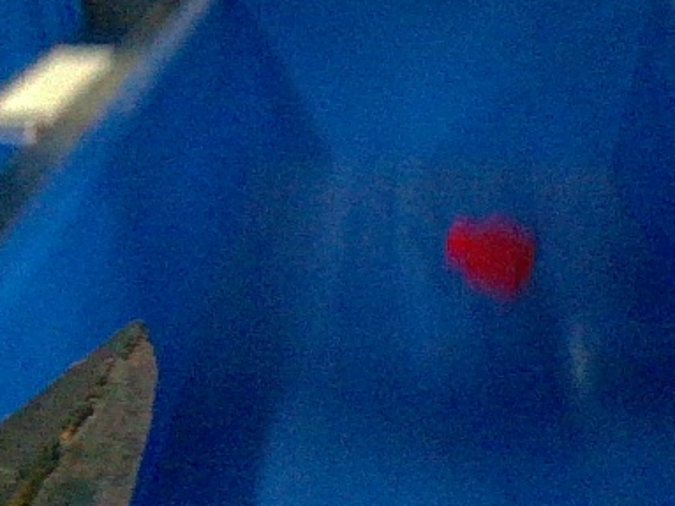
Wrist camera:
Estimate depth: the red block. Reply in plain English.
Roughly 48.4 cm.
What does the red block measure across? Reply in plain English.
6.4 cm wide.
